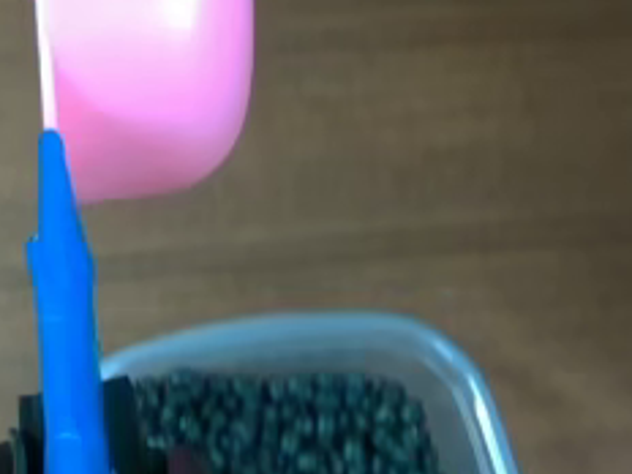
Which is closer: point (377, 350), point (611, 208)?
Point (377, 350)
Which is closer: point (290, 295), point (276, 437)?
Point (276, 437)
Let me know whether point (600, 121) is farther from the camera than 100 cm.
No
